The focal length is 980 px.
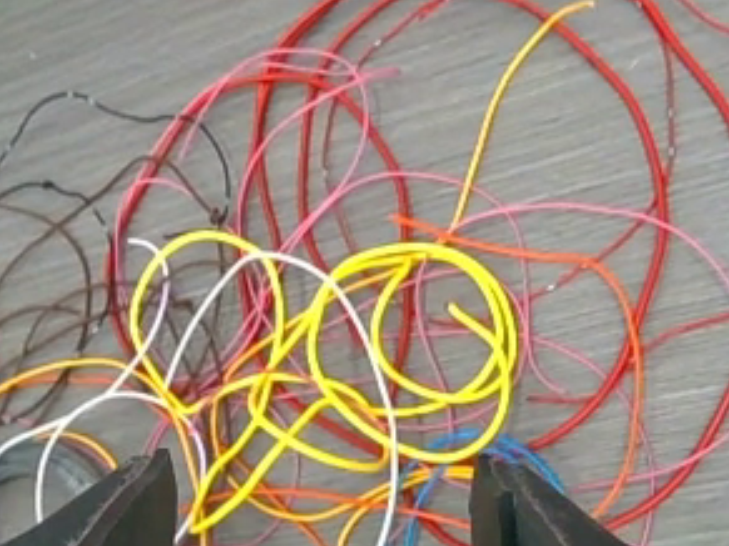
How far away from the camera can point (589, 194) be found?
36.5cm

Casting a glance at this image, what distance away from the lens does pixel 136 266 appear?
16.98 inches

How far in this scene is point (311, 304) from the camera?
392mm

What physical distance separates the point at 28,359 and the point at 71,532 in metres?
0.349

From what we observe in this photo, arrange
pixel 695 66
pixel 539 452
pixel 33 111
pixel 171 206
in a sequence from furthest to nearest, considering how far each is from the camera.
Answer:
pixel 33 111, pixel 171 206, pixel 695 66, pixel 539 452

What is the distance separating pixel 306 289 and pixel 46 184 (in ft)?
0.502

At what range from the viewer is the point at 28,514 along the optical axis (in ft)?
1.334

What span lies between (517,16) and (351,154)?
0.280 ft

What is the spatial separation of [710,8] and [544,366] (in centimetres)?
14.8

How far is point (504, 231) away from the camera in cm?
37.2

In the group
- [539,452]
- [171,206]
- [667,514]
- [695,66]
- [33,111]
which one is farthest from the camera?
[33,111]

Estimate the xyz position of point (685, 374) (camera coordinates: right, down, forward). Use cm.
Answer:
(10.7, 3.4, 32.9)

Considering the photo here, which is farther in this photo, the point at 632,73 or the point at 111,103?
the point at 111,103

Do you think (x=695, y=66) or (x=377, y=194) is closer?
(x=695, y=66)

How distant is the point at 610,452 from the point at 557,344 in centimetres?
4.3

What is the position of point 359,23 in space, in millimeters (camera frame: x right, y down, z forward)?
(-2, -105, 430)

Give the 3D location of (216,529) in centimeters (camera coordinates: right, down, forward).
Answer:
(-5.7, 9.9, 37.0)

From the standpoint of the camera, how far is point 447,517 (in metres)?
0.337

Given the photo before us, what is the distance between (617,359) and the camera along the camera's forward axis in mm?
339

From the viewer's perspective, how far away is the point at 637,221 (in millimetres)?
355

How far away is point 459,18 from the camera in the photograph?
0.415 meters

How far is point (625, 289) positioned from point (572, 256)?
0.022 metres
